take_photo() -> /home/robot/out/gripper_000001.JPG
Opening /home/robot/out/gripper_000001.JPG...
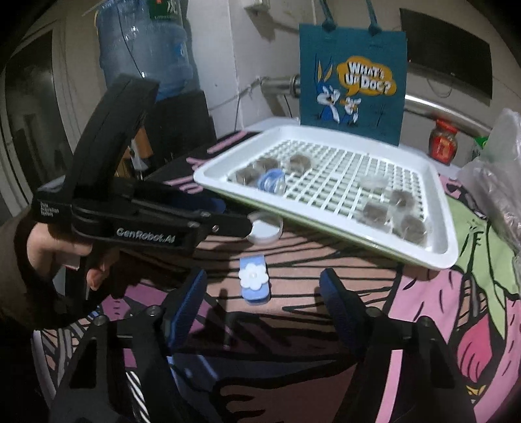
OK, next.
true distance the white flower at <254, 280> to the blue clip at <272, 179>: 12.9 centimetres
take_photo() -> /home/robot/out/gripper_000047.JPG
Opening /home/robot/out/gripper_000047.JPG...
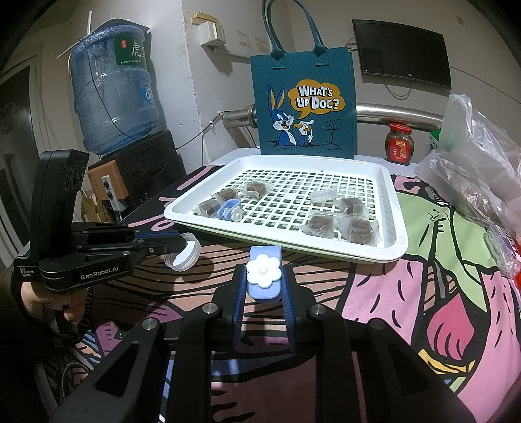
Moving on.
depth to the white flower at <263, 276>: 11.4 centimetres
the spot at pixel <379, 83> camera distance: 105.9 centimetres
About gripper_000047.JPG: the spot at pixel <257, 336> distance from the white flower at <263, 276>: 7.1 centimetres
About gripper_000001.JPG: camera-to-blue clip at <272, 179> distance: 23.1 centimetres
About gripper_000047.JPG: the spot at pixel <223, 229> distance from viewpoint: 21.8 centimetres
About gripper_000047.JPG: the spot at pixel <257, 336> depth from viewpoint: 14.6 centimetres
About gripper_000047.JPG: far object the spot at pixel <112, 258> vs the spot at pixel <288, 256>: the spot at pixel <288, 256>
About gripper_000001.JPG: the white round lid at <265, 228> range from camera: 21.0 centimetres
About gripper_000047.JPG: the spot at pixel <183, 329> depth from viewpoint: 6.2 centimetres
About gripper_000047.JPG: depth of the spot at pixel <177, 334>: 6.6 centimetres
